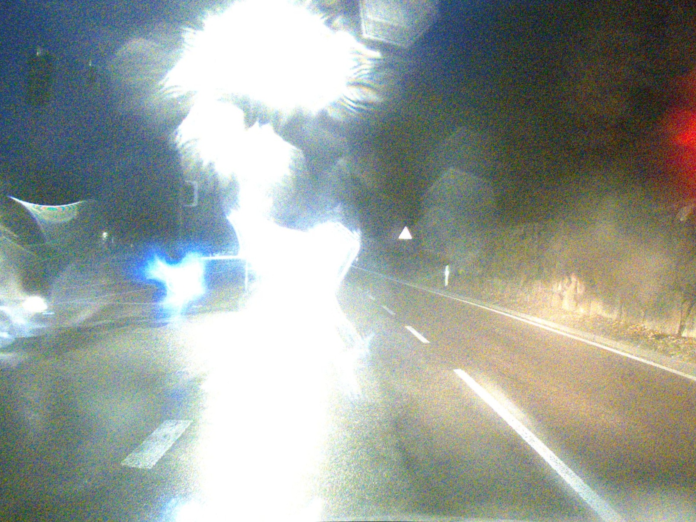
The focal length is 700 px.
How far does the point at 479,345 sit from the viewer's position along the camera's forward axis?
1208cm

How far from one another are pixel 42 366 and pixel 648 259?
11.1 metres

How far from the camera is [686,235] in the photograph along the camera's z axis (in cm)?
1249

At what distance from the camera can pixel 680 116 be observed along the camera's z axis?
2029cm

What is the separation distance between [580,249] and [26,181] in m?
31.9

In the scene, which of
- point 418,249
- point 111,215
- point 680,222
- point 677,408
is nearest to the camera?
point 677,408

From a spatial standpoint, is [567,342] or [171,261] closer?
[567,342]

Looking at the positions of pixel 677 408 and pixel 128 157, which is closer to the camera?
pixel 677 408

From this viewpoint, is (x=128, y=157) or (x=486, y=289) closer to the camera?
(x=128, y=157)

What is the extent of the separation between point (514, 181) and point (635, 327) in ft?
91.1

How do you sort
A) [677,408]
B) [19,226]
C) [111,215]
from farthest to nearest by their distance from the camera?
[19,226] → [111,215] → [677,408]

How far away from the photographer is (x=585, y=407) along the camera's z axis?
23.6ft

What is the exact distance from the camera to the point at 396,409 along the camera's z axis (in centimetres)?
738

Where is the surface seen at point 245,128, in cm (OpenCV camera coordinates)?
(-384, -474, 2636)

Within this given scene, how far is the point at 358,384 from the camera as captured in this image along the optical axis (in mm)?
8265

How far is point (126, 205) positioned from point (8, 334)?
7.69 meters

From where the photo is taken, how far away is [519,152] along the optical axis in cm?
3241

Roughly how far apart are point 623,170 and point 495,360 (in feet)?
54.2

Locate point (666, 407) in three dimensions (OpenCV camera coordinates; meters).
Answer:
(3.36, 1.47, 7.32)

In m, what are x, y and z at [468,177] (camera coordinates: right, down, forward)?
(7.45, -4.88, 43.01)

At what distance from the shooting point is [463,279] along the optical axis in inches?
1214

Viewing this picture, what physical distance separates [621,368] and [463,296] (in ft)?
50.7

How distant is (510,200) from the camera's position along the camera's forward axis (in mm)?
36472
